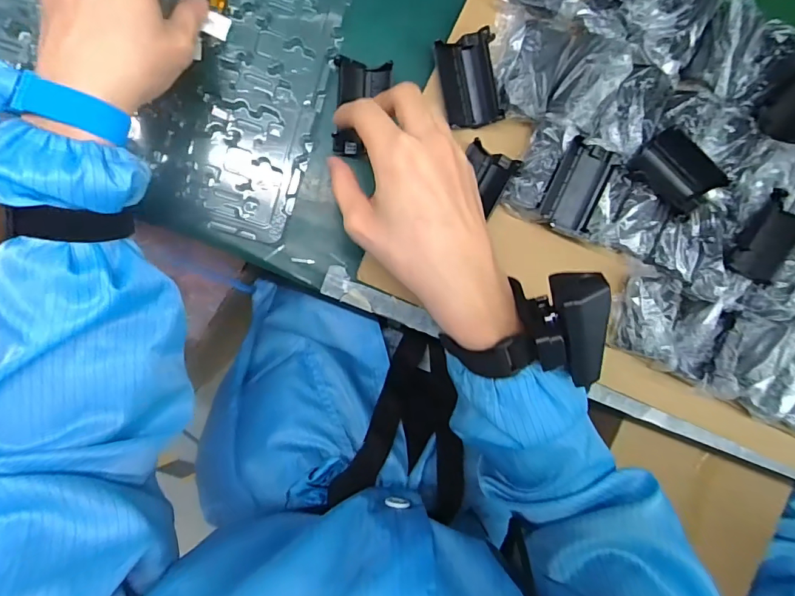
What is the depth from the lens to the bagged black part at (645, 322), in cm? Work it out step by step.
Opposite edges: (662, 276), (662, 367)
True size across the line of sight ≈ 8.3 cm
Apparent size = 367 − 276 = 91 px
Focal length ≈ 460 px
Depth = focal length × true size ÷ apparent size = 460 × 8.3 ÷ 91 = 42.0 cm
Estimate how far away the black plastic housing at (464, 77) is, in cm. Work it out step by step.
Opposite edges: (464, 35), (476, 128)
True size across the line of sight ≈ 7.6 cm
Apparent size = √((476 − 464)² + (128 − 35)²) = 94 px
Depth = focal length × true size ÷ apparent size = 460 × 7.6 ÷ 94 = 37.2 cm
